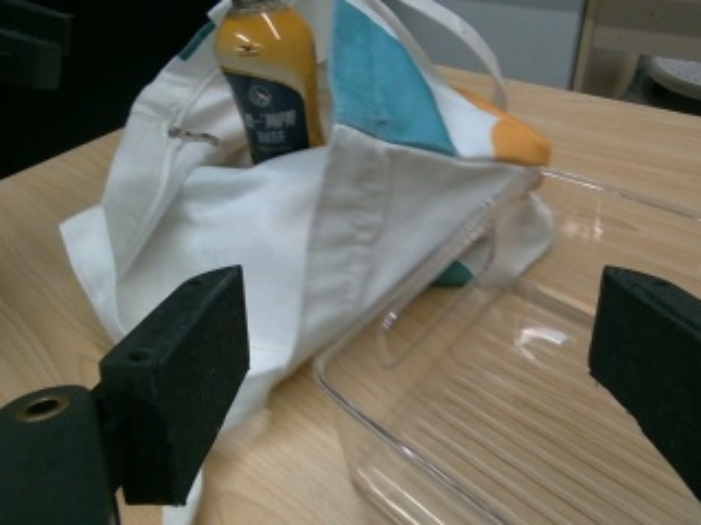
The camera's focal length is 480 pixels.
Taking depth into account, what's the distance between the bag at (277, 219) and the tray at (485, 418)?
Answer: About 154 mm, straight-line.
what is distance of the tray at (485, 418) to the camera
Answer: Its depth is about 217 mm.
Which one's further back, point (69, 184) or point (248, 57)?
Answer: Point (69, 184), it's more distant.
Need to know the nearer one: point (410, 355) or point (658, 388).
Answer: point (658, 388)
how much further back is point (428, 53) compared to the bag at (277, 219)
Answer: 1363 mm farther.
What depth would a depth sensor at the camera report for point (174, 189)?
Answer: Roughly 315 mm from the viewpoint.
Tell me the distance from the camera to point (33, 407).
Answer: It's roughly 65 mm from the lens.
Distance between point (69, 184) and point (248, 57) please
Answer: Estimated: 262 mm.
